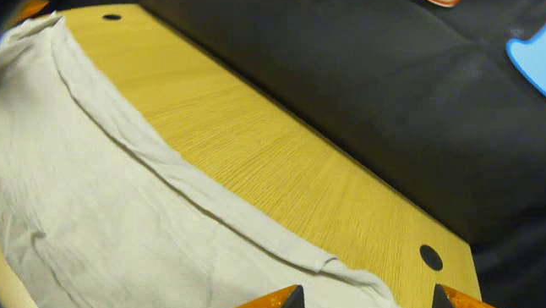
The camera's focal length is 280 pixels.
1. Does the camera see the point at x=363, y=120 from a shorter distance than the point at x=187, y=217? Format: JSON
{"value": false}
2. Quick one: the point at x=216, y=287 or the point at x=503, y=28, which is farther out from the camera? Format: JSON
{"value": "point at x=503, y=28"}
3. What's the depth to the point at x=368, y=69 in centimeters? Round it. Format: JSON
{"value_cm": 42}
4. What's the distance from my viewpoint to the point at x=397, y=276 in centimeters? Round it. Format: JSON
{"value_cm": 29}
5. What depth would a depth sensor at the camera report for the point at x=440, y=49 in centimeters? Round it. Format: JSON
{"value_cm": 35}
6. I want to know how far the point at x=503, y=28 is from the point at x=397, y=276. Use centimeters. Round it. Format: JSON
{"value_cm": 48}
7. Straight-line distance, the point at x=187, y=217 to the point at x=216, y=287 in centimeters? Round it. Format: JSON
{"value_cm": 8}
